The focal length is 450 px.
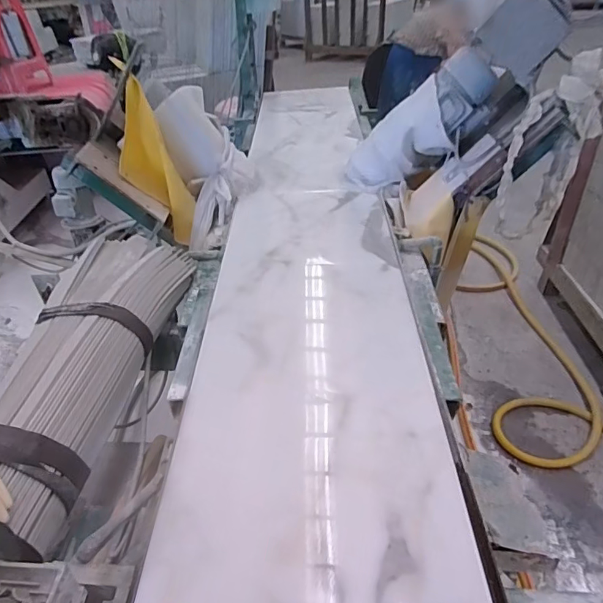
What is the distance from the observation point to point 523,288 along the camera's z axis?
2355 mm

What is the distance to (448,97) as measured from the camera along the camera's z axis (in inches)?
54.96

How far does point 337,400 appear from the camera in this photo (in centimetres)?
81.3

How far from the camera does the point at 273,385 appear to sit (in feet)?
2.74

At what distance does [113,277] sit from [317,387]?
2.236 ft

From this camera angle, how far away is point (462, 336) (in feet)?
6.97

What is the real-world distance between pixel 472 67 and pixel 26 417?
143.3 centimetres

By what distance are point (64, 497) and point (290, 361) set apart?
523mm

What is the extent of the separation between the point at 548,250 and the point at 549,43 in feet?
4.04

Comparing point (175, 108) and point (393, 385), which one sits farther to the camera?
point (175, 108)

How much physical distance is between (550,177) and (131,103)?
47.36 inches

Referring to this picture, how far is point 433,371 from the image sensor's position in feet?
2.84

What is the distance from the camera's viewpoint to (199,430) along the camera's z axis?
2.404 feet

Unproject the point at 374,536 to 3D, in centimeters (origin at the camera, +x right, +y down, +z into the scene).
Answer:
(10.1, 33.2, 59.9)

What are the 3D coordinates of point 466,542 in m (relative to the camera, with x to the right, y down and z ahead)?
(0.225, 0.334, 0.600)

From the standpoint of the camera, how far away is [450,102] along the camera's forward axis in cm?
139.6

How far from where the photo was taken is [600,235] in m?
1.97

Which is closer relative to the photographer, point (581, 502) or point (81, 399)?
point (81, 399)

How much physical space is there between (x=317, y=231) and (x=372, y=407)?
0.65 metres

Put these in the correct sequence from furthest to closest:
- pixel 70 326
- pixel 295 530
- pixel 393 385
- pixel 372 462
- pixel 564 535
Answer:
pixel 564 535, pixel 70 326, pixel 393 385, pixel 372 462, pixel 295 530

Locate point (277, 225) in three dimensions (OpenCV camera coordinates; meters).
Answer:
(-0.080, -0.205, 1.365)

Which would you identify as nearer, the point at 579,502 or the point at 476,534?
the point at 476,534

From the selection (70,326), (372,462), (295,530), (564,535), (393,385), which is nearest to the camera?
(295,530)
